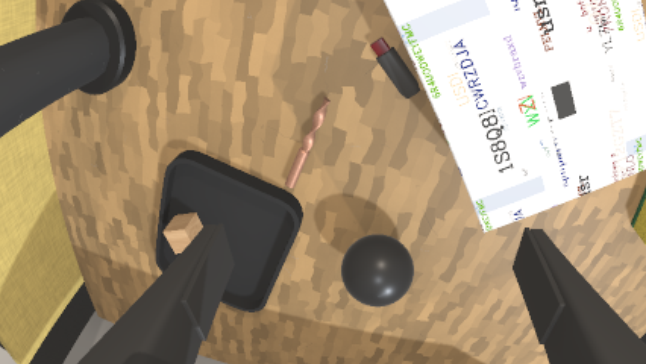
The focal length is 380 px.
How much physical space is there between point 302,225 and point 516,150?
22.4cm

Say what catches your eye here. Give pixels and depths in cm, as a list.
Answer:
- ball [376, 270]: 30.2 cm
- box [523, 52]: 16.1 cm
- tray [241, 219]: 36.9 cm
- plug [395, 69]: 26.2 cm
- block [182, 231]: 35.2 cm

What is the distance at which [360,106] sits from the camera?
0.964 feet

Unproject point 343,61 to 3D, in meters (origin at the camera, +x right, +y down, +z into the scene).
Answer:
(0.014, -0.092, 0.277)

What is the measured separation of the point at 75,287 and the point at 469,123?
712mm

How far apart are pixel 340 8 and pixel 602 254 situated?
0.363 metres

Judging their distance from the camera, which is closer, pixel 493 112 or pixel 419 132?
pixel 493 112

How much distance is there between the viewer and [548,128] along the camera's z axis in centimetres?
17.8

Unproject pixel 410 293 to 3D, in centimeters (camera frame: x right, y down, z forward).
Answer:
(9.3, 12.2, 38.9)

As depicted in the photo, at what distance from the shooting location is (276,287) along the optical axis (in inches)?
16.39

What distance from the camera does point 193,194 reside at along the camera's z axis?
1.194ft

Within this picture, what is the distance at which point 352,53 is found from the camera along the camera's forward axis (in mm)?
273

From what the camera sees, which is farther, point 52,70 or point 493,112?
point 52,70

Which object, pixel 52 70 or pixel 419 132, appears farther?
pixel 419 132

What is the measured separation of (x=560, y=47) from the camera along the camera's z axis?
0.155 metres

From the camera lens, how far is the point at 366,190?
33.2 cm

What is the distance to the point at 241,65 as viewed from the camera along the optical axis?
0.959ft

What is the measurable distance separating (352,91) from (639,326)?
51.6 centimetres
